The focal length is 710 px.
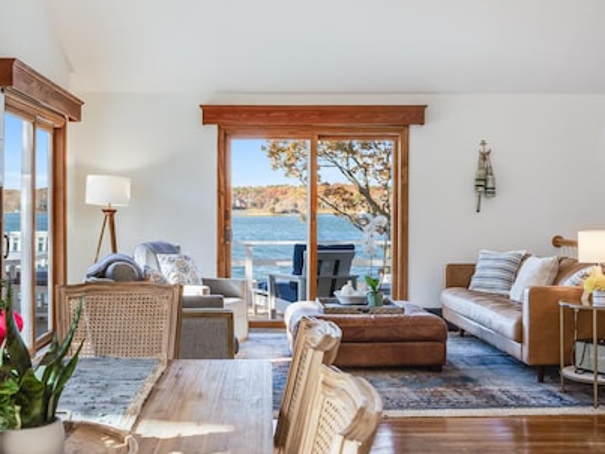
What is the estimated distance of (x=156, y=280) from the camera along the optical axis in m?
5.40

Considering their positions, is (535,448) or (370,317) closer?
(535,448)

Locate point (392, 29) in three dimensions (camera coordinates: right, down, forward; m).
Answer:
(0.80, -1.76, 6.35)

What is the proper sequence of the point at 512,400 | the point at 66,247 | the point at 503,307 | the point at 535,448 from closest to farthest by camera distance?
1. the point at 535,448
2. the point at 512,400
3. the point at 503,307
4. the point at 66,247

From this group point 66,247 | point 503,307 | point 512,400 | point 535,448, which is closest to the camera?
point 535,448

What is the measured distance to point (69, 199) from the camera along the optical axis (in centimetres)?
686

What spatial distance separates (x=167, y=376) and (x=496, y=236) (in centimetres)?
568

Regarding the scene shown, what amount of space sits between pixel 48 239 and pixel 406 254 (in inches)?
138

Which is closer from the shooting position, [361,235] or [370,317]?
[370,317]

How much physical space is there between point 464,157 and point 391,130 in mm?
790

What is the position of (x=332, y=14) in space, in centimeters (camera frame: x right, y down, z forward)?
(26, -183, 611)

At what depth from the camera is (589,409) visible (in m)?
4.57

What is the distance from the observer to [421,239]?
734cm

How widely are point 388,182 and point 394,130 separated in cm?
54

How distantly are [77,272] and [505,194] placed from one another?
14.3ft

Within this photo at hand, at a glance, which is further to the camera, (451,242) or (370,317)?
(451,242)

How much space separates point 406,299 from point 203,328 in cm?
356

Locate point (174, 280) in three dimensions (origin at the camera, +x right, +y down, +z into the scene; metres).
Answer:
(-1.05, 0.44, 5.84)

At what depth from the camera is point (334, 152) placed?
24.1ft

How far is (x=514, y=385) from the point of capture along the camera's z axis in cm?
508

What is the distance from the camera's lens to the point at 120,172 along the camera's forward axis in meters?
7.00

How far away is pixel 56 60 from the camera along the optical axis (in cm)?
622

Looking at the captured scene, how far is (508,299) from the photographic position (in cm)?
632
